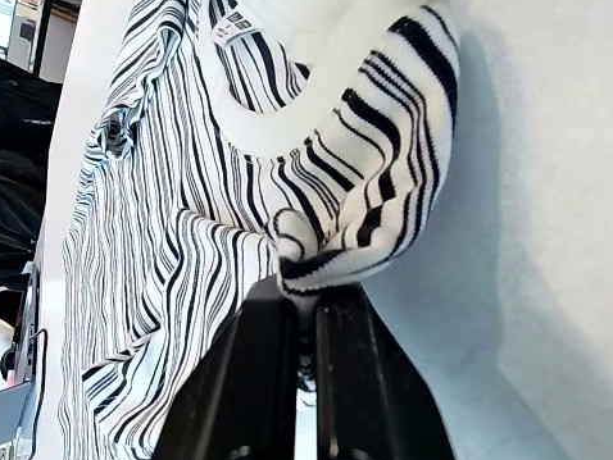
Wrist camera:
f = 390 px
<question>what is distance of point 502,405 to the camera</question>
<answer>76 millimetres</answer>
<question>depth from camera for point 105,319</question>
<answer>288 millimetres</answer>
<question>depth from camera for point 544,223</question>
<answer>77 millimetres</answer>
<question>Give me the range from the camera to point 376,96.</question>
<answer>87 millimetres</answer>
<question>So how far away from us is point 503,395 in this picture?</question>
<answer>77 millimetres</answer>
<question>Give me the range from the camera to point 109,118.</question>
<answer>324 millimetres</answer>
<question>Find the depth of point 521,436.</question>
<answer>73 millimetres</answer>
